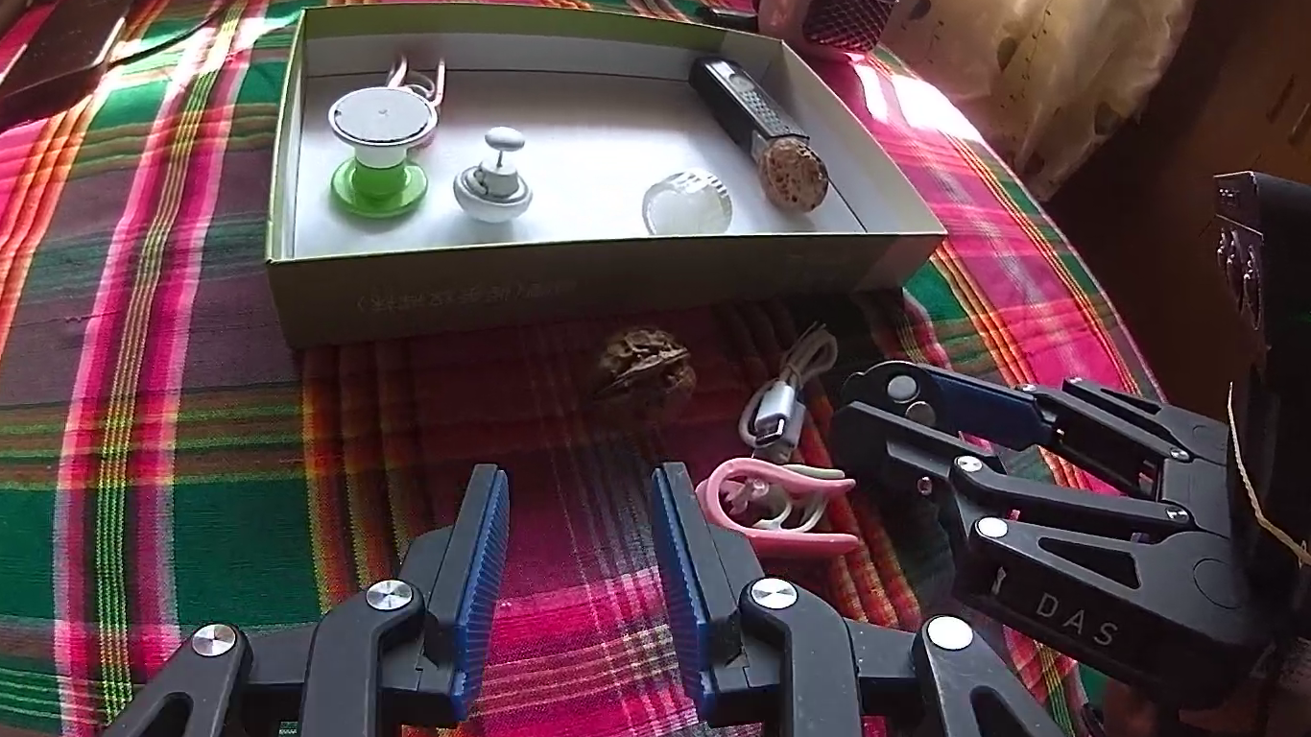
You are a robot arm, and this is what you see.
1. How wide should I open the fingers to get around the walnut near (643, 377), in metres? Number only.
0.026
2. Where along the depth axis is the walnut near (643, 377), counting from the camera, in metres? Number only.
0.147
